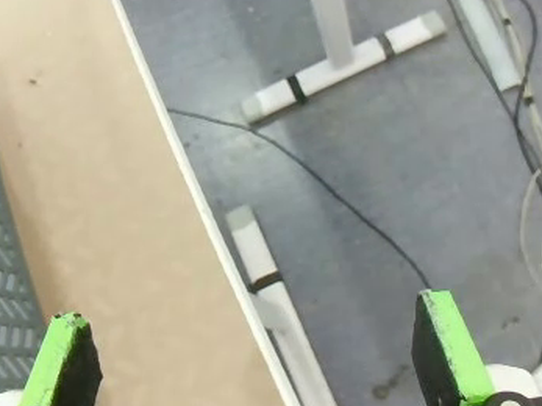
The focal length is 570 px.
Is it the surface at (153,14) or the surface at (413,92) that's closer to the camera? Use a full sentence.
Between the surface at (153,14) and the surface at (413,92), the lens is nearest to the surface at (413,92).
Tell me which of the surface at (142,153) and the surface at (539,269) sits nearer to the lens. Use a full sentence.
In this photo, of the surface at (142,153) and the surface at (539,269), the one closer to the camera is the surface at (142,153).
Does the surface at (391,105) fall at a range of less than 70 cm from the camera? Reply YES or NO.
NO
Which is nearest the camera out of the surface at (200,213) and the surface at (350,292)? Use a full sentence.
In this photo, of the surface at (200,213) and the surface at (350,292), the one closer to the camera is the surface at (200,213).
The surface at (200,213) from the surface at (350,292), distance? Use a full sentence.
As the crow flies, the surface at (200,213) to the surface at (350,292) is 88.1 cm.
